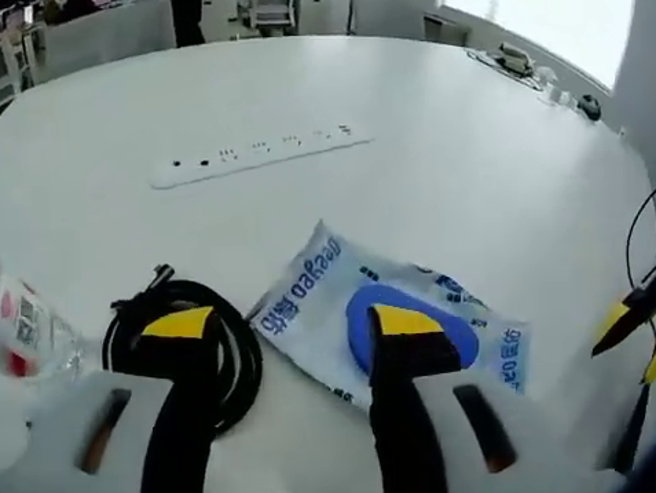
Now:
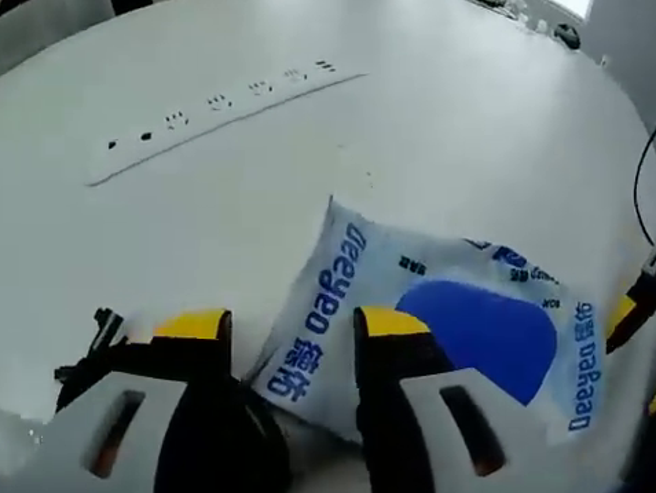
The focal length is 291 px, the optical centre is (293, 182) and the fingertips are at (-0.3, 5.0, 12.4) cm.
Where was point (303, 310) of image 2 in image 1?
[290, 281]
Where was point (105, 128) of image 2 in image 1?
[166, 150]
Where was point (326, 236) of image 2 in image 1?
[313, 241]
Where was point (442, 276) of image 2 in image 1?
[388, 283]
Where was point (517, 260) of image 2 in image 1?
[455, 287]
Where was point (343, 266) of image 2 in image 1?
[321, 261]
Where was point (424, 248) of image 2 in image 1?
[380, 264]
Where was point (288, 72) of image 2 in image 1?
[315, 131]
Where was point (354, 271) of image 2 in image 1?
[327, 266]
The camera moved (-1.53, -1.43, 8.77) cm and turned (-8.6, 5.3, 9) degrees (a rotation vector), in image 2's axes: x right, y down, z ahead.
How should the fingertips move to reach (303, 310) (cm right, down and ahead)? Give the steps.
Same point in image 1: (290, 281)
Lens distortion: small
Corrected for the turn = (290, 281) rotated by (8.6, -5.3, -9) degrees = (275, 236)
Disparity in y = 236 − 310 = -74 px
Pixels from centre = 236 − 182 = 54 px
Depth = (focal length × move down − pixels from centre × move ahead) / disparity = (291 × (-1.43) − 54 × 8.77) / (-74) = (-416.13 − 473.58) / (-74) = -889.71 / (-74) = 12.0 cm
Right of the camera ≈ 0.4 cm
Down from the camera ≈ 5.7 cm
From the fingertips = (right, down, depth) − fingertips = (0.4, 5.7, 12.0) − (-0.3, 5.0, 12.4) = (0.7, 0.7, -0.4) cm
Between the fingers? yes
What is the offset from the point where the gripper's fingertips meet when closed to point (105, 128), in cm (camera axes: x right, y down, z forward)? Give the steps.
Same point in image 1: (166, 150)
Lens distortion: too large to triangulate
Depth by eye ≈ 22.8 cm
Right of the camera ≈ -17.6 cm
Down from the camera ≈ -5.0 cm
From the fingertips = (right, down, depth) − fingertips = (-17.6, -5.0, 22.8) − (-0.3, 5.0, 12.4) = (-17.3, -10.0, 10.4) cm
Between the fingers? no
